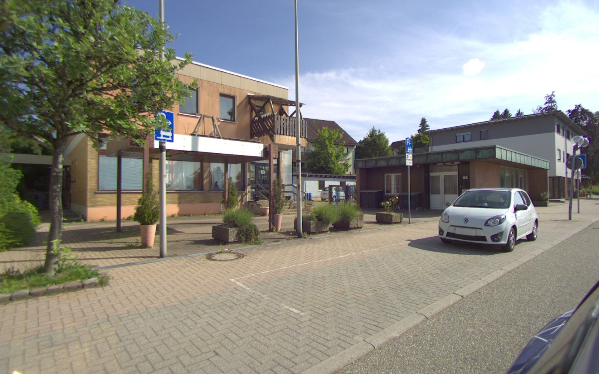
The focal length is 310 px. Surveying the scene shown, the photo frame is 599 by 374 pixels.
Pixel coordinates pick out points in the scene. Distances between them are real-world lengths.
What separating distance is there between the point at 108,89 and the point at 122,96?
442 mm

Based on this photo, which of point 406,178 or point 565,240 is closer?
point 565,240

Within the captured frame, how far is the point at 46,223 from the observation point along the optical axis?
40.1ft

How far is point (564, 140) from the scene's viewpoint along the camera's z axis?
114 feet

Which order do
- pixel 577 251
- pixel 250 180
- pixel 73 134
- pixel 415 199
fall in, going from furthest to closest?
pixel 250 180 → pixel 415 199 → pixel 577 251 → pixel 73 134

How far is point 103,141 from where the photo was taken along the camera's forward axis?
208 inches

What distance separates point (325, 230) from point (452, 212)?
364cm

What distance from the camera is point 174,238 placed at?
8617 millimetres

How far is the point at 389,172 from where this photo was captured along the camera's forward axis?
21754 mm

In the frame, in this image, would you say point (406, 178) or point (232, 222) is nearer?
point (232, 222)

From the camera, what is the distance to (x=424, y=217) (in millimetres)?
14746

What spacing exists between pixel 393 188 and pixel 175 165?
46.7 ft

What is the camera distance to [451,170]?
19.1 meters

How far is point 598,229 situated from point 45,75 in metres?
15.7

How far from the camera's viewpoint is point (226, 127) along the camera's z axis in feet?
55.3

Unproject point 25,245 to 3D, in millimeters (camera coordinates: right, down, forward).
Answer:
(-6508, 1438, 7457)

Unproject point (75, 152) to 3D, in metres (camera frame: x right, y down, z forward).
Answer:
(-11.76, -1.61, 16.53)

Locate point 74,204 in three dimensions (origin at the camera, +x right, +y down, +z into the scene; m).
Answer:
(-11.92, 1.08, 16.70)

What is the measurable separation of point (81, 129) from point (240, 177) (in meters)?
13.9

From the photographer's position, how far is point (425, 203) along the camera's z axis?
19.8 metres

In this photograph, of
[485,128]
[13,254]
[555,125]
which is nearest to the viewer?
[13,254]

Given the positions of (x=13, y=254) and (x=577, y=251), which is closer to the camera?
(x=13, y=254)

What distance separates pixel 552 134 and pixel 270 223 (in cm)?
3677
